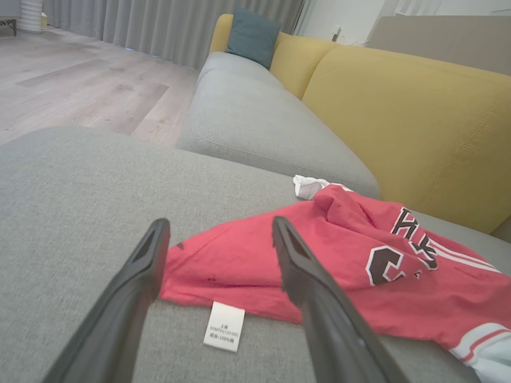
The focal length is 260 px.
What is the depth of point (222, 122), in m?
0.679
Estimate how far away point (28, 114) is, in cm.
116.1
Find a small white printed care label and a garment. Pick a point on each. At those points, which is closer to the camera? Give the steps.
Small white printed care label: pixel (225, 325), depth ≈ 19.6 cm
Garment: pixel (428, 293), depth ≈ 25.9 cm
Comparison: 19.6 < 25.9
Answer: small white printed care label
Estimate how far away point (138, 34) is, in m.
3.203
